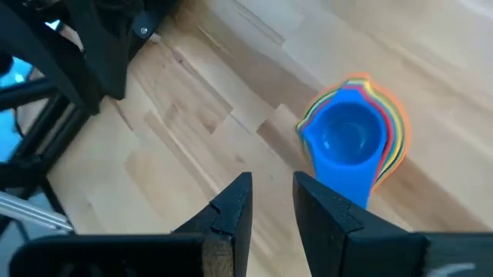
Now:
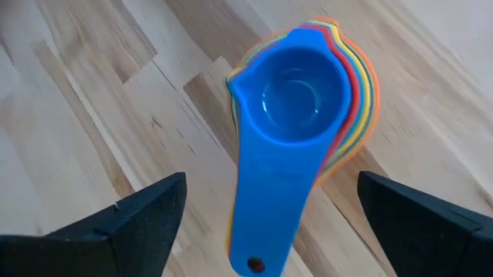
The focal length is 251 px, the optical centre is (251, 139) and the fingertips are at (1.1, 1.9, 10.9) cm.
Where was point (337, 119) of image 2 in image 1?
[379, 147]
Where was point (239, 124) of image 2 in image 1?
[312, 158]
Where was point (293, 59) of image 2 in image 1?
[342, 110]
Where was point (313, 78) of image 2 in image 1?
[358, 121]
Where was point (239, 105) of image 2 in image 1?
[311, 146]
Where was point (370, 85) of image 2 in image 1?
[399, 119]
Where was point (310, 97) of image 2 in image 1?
[357, 133]
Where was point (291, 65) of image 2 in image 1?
[341, 114]
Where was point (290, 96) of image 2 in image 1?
[344, 134]
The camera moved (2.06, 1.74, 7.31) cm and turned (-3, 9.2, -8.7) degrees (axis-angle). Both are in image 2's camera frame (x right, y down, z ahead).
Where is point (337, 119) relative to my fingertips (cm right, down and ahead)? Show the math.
Match in image 1: (379, 147)
Lens distortion: small
Without the rotation = (379, 147) rotated by (3, -9.2, 8.7) degrees = (330, 149)
Disparity in y = 149 - 119 = 30 px
Pixels from centre = 149 - 139 = 10 px
Depth = (focal length * move down - pixels from centre * move ahead) / disparity = (251 * 1.74 - 10 * 7.31) / 30 = (436.74 - 73.1) / 30 = 363.64 / 30 = 12.1 cm
Right of the camera = (x - centre x) * depth / focal length = (337 - 251) * 12.1 / 251 = 4.1 cm
Down from the camera = (y - centre y) * depth / focal length = (119 - 139) * 12.1 / 251 = -1.0 cm
From the fingertips = (right, down, depth) - fingertips = (4.1, -1.0, 12.1) - (1.1, 1.9, 10.9) = (3.0, -2.9, 1.2) cm
Is that point where the fingertips would close? no
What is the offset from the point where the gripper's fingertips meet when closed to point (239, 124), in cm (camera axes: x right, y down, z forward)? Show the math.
Match in image 1: (312, 158)
Lens distortion: small
Without the rotation = (312, 158) rotated by (3, -9.2, 8.7) degrees = (268, 150)
Disparity in x = 268 - 239 = 29 px
Pixels from centre = 268 - 251 = 17 px
Depth = (focal length * move right - pixels from centre * move ahead) / disparity = (251 * 2.06 - 17 * 7.31) / 29 = (517.06 - 124.27) / 29 = 392.79 / 29 = 13.5 cm
Right of the camera = (x - centre x) * depth / focal length = (239 - 251) * 13.5 / 251 = -0.6 cm
Down from the camera = (y - centre y) * depth / focal length = (124 - 139) * 13.5 / 251 = -0.8 cm
From the fingertips = (right, down, depth) - fingertips = (-0.6, -0.8, 13.5) - (1.1, 1.9, 10.9) = (-1.7, -2.7, 2.6) cm
Is that point where the fingertips would close? no
